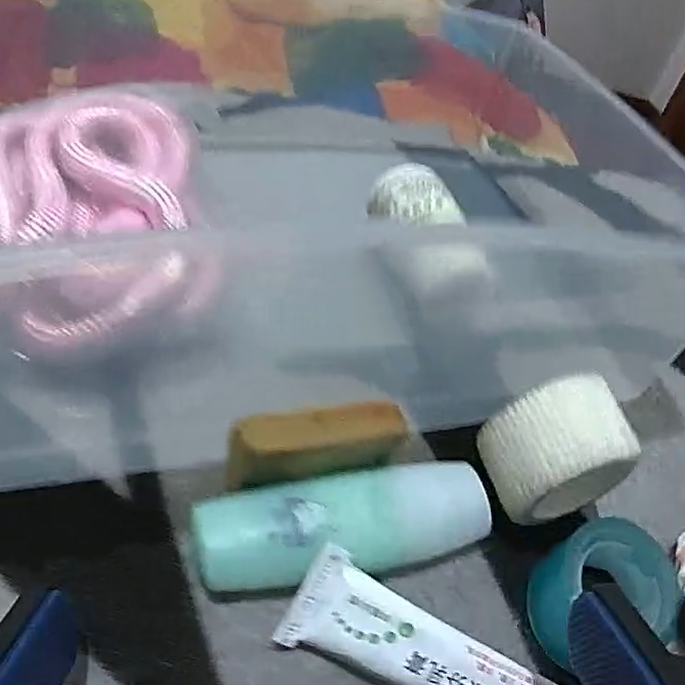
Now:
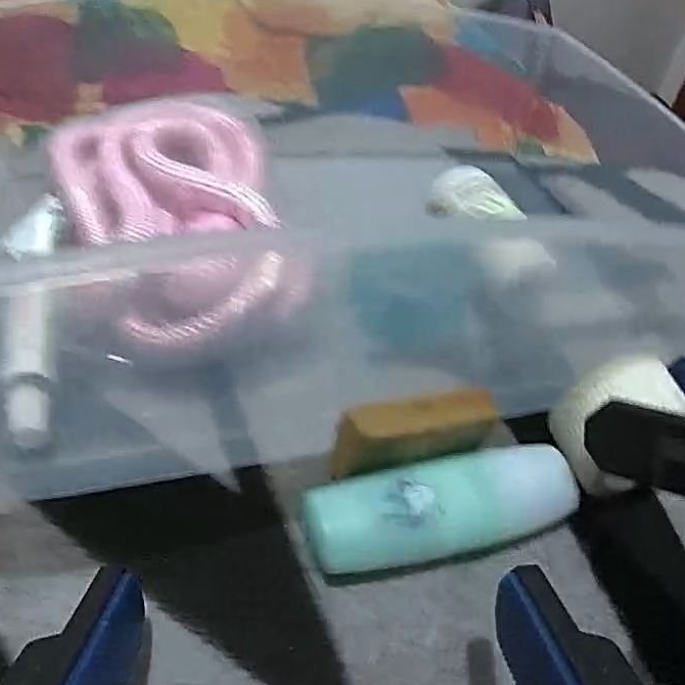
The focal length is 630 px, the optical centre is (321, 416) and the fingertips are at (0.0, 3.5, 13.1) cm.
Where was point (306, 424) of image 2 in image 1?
[206, 431]
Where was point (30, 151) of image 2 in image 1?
out of view
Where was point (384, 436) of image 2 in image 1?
[276, 449]
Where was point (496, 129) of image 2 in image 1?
[472, 127]
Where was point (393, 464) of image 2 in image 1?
[287, 479]
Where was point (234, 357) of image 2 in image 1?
[136, 358]
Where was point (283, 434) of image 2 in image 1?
[181, 440]
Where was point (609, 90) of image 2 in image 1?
[583, 93]
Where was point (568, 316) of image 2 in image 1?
[507, 325]
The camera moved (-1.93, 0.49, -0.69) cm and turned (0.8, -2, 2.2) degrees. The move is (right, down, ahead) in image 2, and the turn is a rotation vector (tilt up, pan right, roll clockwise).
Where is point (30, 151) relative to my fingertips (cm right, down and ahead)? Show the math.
Same point in image 1: out of view, so can't triangulate
Depth by eye ≈ 20.8 cm
Right of the camera ≈ -11.2 cm
Down from the camera ≈ -10.2 cm
Offset = (right, down, depth) - fingertips = (-11.2, -10.2, 20.8) - (0.0, 3.5, 13.1) = (-11.2, -13.7, 7.7) cm
Would closing now pinch that exact spot? no
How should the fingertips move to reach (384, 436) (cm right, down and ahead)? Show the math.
Same point in image 1: (276, 449)
Lens distortion: small
Without the rotation = (276, 449) rotated by (-0.8, 2, -2.2) degrees = (299, 459)
Shift in x = 299 - 384 = -85 px
Pixels from centre = 299 - 321 = -22 px
Depth = (focal length * move right - pixels from centre * move ahead) / shift = (630 * (-1.93) - (-22) * (-0.69)) / (-85) = (-1215.9 - 15.18) / (-85) = -1231.08 / (-85) = 14.5 cm
Right of the camera = (x - centre x) * depth / focal length = (384 - 321) * 14.5 / 630 = 1.4 cm
Down from the camera = (y - centre y) * depth / focal length = (436 - 416) * 14.5 / 630 = 0.5 cm
Offset = (right, down, depth) - fingertips = (1.4, 0.5, 14.5) - (0.0, 3.5, 13.1) = (1.4, -3.0, 1.4) cm
Would closing now pinch that exact spot? no
